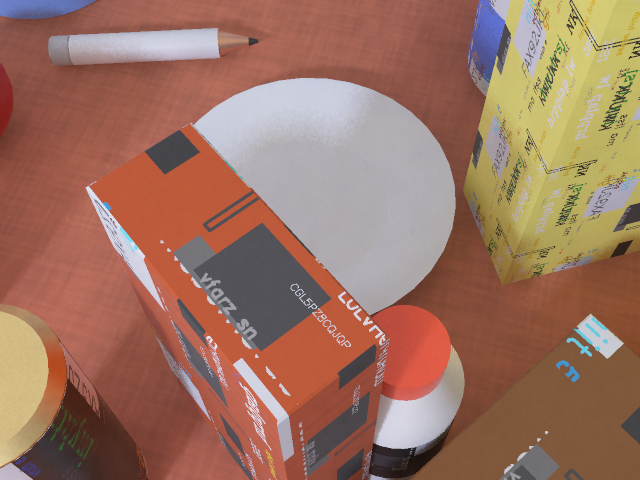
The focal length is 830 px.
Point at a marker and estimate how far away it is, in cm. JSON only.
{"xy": [144, 46], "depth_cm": 46.0}
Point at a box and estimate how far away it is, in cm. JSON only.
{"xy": [245, 314], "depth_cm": 21.0}
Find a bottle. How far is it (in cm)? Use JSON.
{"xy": [414, 393], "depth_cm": 27.6}
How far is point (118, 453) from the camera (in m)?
0.302
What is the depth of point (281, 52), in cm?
47.6
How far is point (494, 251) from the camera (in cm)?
39.9
